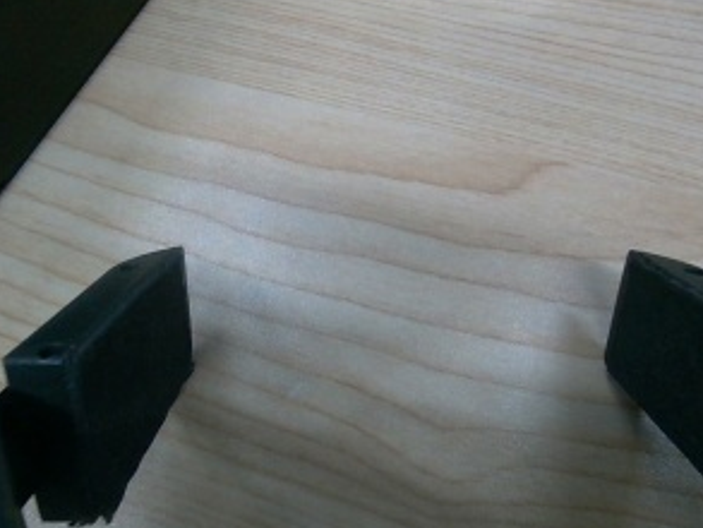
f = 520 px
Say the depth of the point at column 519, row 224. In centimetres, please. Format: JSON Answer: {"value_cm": 11.5}
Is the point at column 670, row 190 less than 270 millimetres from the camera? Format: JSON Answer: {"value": true}
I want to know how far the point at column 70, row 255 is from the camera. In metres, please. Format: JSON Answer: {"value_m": 0.110}
